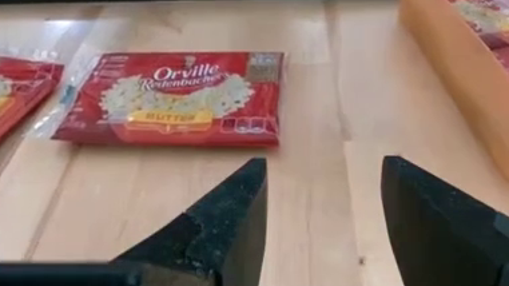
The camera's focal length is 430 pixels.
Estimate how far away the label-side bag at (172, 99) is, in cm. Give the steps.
Physical size ≈ 17.0 cm
Edge pixels: (62, 99), (278, 99)
Size in the image = 278 - 62 = 216 px
Distance from the camera = focal length × physical size / size in the image = 430 × 17.0 / 216 = 33.8 cm
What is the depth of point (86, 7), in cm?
45.6
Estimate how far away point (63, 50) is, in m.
0.396
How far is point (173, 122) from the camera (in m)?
0.304
